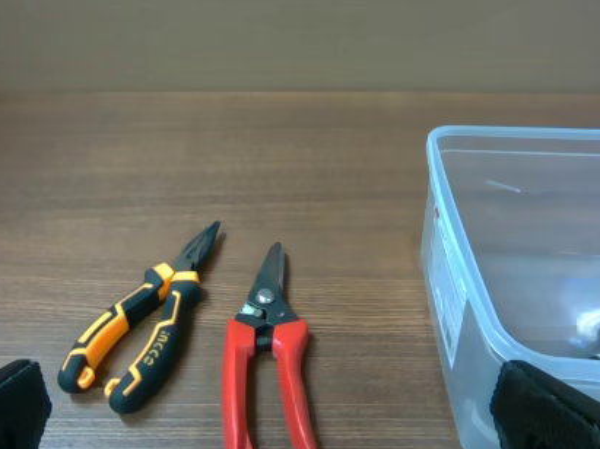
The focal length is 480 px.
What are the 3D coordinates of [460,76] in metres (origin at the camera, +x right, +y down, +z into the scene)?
(0.198, -0.184, 0.594)

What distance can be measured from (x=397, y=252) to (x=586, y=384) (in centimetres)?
19.8

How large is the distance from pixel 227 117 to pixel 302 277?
10.84 inches

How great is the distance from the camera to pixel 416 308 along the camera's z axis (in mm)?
321

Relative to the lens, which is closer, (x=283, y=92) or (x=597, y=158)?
(x=597, y=158)

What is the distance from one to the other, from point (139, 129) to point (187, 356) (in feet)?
1.061

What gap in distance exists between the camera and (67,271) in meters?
0.345

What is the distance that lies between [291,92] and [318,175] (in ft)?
0.635

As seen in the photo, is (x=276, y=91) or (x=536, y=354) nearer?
(x=536, y=354)

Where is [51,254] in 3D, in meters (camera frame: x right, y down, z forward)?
(-0.194, 0.023, 0.360)

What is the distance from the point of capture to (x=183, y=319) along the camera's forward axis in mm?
297

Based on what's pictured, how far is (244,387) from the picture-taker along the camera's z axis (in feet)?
0.867

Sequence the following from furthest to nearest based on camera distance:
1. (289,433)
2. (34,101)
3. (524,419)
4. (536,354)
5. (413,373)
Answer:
1. (34,101)
2. (413,373)
3. (289,433)
4. (536,354)
5. (524,419)

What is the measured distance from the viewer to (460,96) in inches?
23.11

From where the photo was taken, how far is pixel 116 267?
1.149 feet

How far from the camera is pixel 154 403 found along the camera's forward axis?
0.864 feet

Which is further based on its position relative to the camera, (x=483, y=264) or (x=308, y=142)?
(x=308, y=142)

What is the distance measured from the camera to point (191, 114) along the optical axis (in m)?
0.551

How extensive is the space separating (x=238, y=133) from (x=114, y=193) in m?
0.153

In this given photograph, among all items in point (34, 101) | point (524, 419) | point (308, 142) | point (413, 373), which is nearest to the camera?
point (524, 419)

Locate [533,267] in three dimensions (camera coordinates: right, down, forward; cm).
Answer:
(16.9, 3.1, 35.3)

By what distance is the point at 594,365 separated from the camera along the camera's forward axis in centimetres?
17.4

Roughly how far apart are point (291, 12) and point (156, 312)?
39.8 cm
